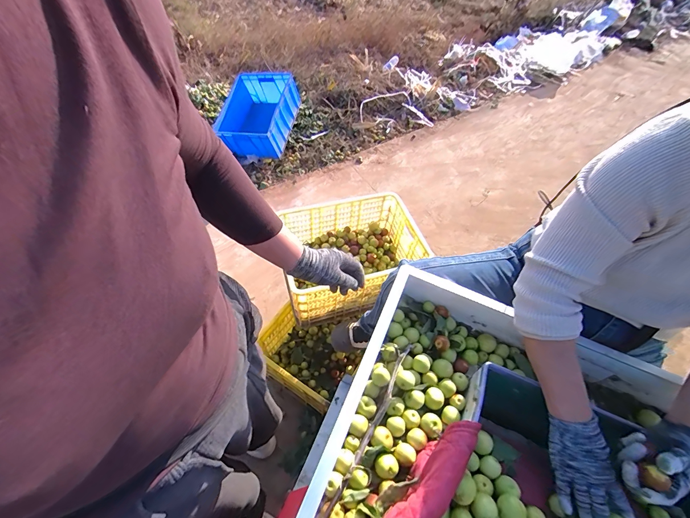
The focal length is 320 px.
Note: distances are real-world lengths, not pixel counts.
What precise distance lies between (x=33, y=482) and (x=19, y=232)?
125mm

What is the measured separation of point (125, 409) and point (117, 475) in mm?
124

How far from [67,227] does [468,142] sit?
8.814ft

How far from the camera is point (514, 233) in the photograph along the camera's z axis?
178.0 cm

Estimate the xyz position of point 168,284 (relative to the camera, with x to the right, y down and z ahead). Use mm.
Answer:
(-118, 17, 213)

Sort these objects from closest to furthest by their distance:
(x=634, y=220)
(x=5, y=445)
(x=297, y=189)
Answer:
(x=5, y=445)
(x=634, y=220)
(x=297, y=189)

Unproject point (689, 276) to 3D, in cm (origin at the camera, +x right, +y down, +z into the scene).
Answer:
(50.1, 2.5, 46.3)

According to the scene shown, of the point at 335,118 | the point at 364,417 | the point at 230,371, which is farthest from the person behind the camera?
the point at 335,118

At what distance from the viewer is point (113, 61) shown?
7.17 inches

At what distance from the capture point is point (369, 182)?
6.982ft

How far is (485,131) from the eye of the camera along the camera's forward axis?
2465 mm

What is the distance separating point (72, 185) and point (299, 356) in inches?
47.22

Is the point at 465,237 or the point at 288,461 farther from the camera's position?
the point at 465,237

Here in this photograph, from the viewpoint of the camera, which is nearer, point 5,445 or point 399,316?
point 5,445

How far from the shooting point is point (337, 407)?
0.966 m

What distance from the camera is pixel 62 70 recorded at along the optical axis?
0.517ft

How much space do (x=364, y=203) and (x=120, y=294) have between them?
3.589 feet

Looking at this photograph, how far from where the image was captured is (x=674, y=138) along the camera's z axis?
0.404 meters

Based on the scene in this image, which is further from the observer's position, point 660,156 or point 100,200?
point 660,156

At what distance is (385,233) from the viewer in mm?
1335

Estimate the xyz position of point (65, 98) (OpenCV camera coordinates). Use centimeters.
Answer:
(-14.0, -8.1, 16.0)

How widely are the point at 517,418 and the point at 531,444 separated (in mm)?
45

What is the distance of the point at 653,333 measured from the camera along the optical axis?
588 mm
